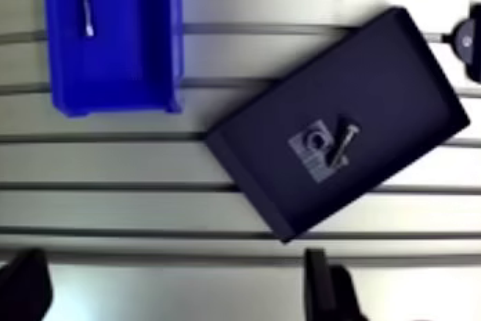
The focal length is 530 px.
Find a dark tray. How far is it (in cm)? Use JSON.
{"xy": [372, 83], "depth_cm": 46.7}
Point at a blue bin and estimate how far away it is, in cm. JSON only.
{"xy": [114, 14], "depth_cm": 43.7}
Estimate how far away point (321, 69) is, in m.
0.46
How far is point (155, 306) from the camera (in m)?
0.54
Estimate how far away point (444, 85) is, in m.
0.46
